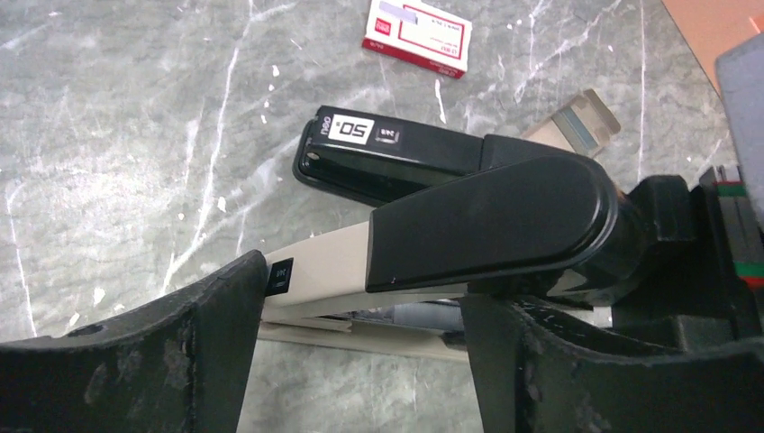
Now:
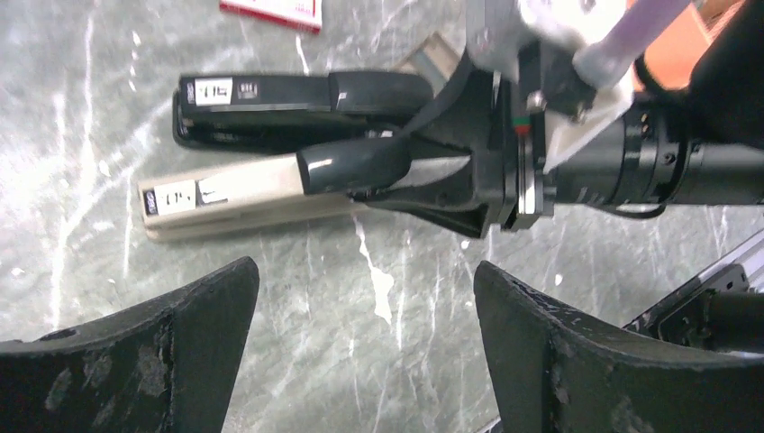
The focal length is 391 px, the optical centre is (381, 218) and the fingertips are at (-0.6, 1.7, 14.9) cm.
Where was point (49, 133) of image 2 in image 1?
[177, 162]
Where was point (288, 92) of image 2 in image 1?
[432, 146]
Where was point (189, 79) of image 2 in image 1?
[328, 109]
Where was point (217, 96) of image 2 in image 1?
[353, 135]
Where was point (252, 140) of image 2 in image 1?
[376, 190]
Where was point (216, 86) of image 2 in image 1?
[355, 123]
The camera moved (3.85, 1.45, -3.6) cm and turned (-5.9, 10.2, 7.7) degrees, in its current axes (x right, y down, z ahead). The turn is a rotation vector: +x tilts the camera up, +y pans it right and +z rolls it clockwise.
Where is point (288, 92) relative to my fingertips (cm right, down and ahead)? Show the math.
Same point in image 1: (432, 146)
Lens distortion: small
With the camera's turn undone = (432, 146) rotated by (5.9, -10.2, -7.7) degrees = (350, 102)
Parallax in x = 350 - 288 = 62 px
Pixels from centre = 350 - 381 = -31 px
Depth = (focal length * move right - pixels from centre * move ahead) / parallax = (391 * 3.85 - (-31) * (-3.6)) / 62 = (1505.35 - 111.6) / 62 = 1393.75 / 62 = 22.5 cm
Right of the camera = (x - centre x) * depth / focal length = (288 - 381) * 22.5 / 391 = -5.4 cm
Down from the camera = (y - centre y) * depth / focal length = (92 - 218) * 22.5 / 391 = -7.3 cm
From the fingertips = (right, down, depth) - fingertips = (-5.4, -7.3, 22.5) - (-0.6, 1.7, 14.9) = (-4.8, -9.0, 7.6) cm
Would the fingertips close on that exact spot? no
